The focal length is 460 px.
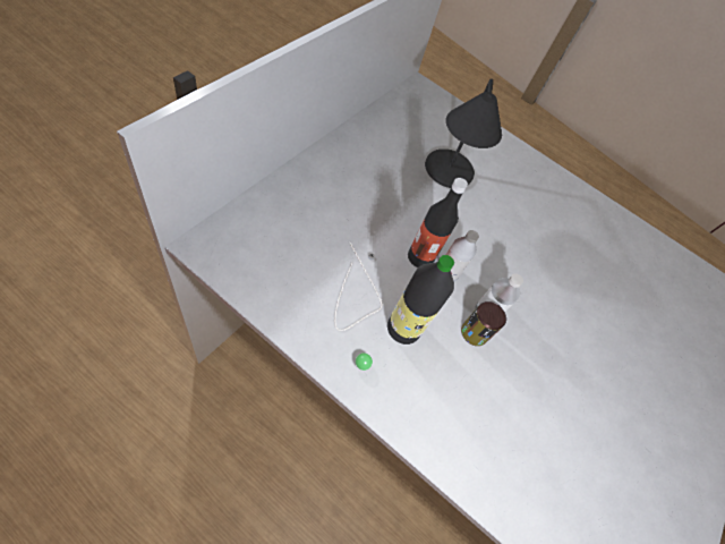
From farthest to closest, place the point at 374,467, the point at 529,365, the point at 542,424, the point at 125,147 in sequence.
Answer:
the point at 374,467
the point at 529,365
the point at 542,424
the point at 125,147

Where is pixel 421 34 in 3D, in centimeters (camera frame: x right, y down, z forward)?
(19.9, -79.5, 153.1)

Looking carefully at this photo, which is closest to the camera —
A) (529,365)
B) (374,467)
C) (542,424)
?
(542,424)

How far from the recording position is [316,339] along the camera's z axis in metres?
1.076

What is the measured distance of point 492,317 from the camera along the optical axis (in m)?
1.068

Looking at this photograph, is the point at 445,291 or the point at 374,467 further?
the point at 374,467

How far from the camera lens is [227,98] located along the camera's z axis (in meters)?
0.967

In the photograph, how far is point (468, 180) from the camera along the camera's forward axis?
1422 millimetres

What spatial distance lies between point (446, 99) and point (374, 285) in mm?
846

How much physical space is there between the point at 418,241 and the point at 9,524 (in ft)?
5.080

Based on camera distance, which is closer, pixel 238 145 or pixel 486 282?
pixel 238 145

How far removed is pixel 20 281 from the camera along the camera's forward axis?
1.840 meters

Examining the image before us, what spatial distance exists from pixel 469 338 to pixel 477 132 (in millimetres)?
500

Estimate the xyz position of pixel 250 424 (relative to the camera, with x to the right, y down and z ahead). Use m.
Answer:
(-0.421, 0.575, 1.725)

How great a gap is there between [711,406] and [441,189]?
3.025ft

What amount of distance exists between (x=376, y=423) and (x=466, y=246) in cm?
46.5

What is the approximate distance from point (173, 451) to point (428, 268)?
4.129 ft

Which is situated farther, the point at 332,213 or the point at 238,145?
the point at 332,213

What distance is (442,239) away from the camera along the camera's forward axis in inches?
44.29

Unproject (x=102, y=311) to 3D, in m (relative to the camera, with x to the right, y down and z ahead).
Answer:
(-1.046, 0.157, 1.841)

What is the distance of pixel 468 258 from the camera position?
1134 mm

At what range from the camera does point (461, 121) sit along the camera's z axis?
1.106 metres

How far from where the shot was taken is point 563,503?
98.8 centimetres
